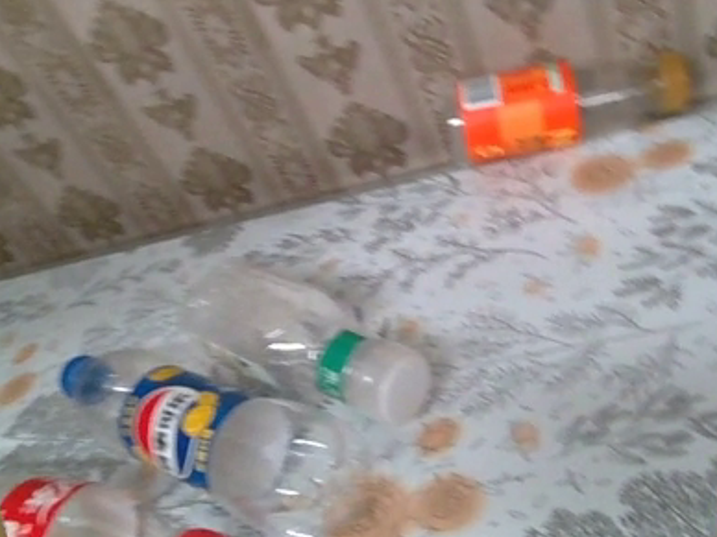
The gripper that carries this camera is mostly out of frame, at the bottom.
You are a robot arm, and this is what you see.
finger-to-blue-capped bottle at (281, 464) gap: 24.7 centimeters
